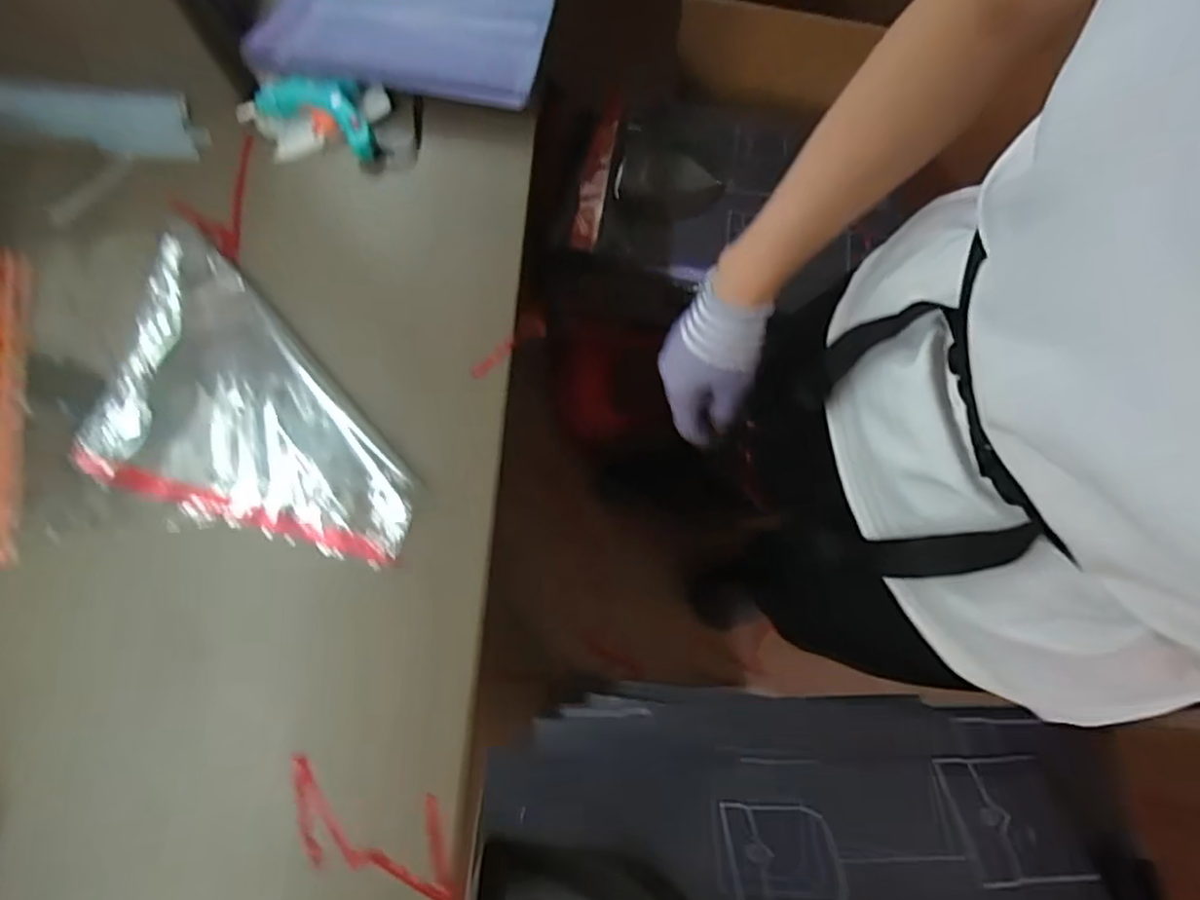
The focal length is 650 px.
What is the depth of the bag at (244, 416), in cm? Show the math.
Opposite edges: (107, 381), (412, 514)
Actual size across the view ≈ 29.7 cm
Size in pixels = √((412 − 107)² + (514 − 381)²) = 333 px
Distance = focal length × actual size ÷ size in pixels = 650 × 29.7 ÷ 333 = 58.0 cm
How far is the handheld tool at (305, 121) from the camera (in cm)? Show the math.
Opposite edges: (237, 107), (388, 115)
Actual size across the view ≈ 15.1 cm
Size in pixels = √((388 − 237)² + (115 − 107)²) = 151 px
Distance = focal length × actual size ÷ size in pixels = 650 × 15.1 ÷ 151 = 65.0 cm
